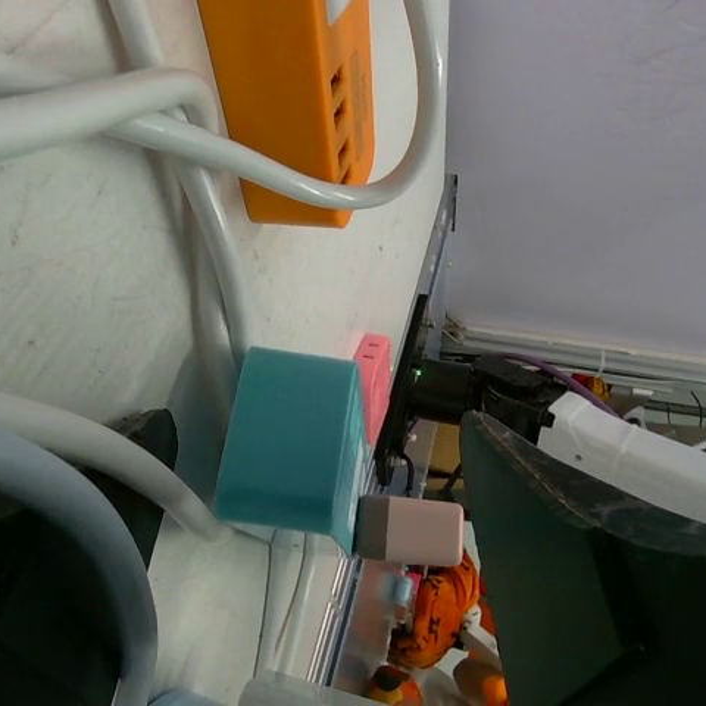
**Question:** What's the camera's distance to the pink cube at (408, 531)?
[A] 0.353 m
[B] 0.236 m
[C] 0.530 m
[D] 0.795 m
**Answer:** [B]

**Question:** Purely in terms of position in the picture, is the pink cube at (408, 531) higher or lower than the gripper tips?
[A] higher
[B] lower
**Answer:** [B]

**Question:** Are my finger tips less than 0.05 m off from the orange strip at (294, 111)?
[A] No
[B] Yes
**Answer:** [A]

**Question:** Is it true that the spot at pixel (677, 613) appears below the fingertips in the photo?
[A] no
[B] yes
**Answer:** [B]

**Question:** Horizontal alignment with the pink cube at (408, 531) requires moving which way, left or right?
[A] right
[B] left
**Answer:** [A]

